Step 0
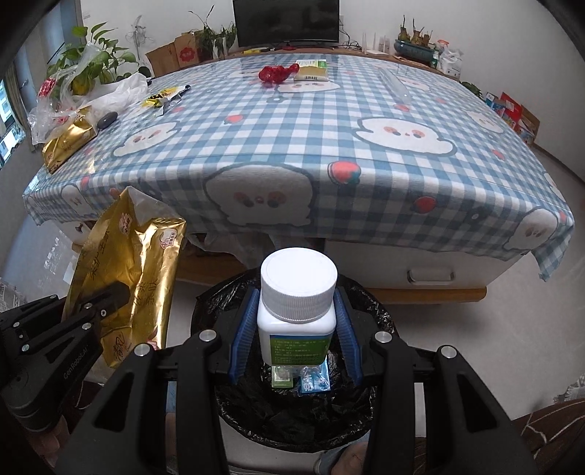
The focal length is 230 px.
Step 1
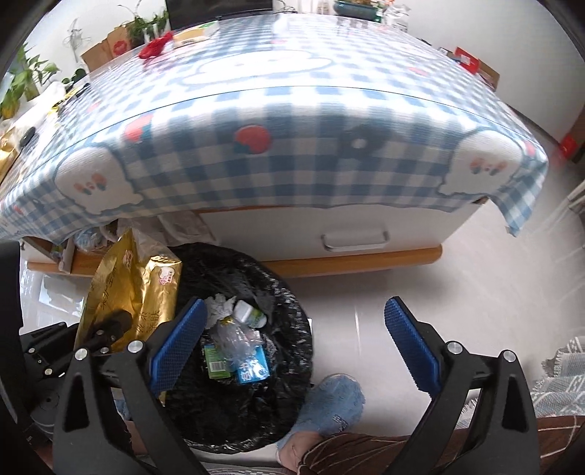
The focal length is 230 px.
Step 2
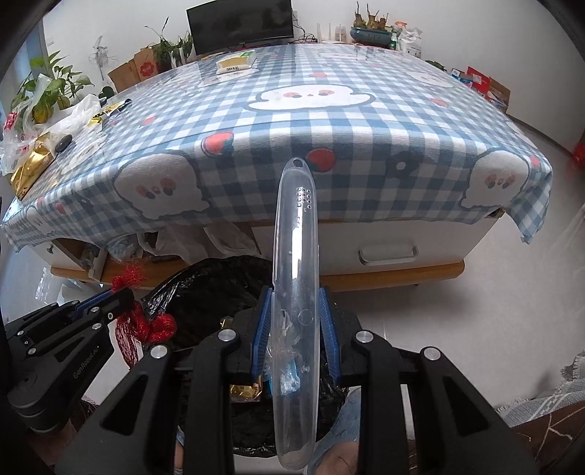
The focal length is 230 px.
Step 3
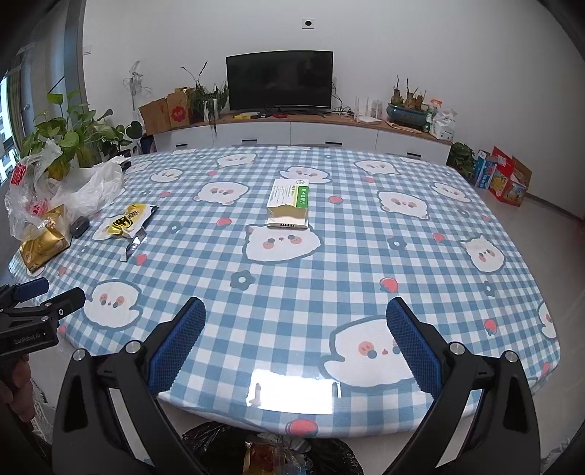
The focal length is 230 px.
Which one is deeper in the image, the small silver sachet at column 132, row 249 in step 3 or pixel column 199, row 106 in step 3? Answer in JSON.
{"result": "pixel column 199, row 106 in step 3"}
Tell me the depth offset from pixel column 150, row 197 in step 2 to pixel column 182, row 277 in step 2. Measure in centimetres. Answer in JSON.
{"result_cm": 11.6}
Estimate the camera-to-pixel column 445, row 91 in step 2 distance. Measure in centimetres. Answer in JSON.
{"result_cm": 23.3}
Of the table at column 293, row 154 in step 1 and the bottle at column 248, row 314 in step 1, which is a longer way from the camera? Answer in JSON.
{"result": "bottle"}
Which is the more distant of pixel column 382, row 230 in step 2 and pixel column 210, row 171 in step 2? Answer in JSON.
{"result": "pixel column 382, row 230 in step 2"}
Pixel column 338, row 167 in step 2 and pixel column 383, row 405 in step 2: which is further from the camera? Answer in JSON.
{"result": "pixel column 338, row 167 in step 2"}
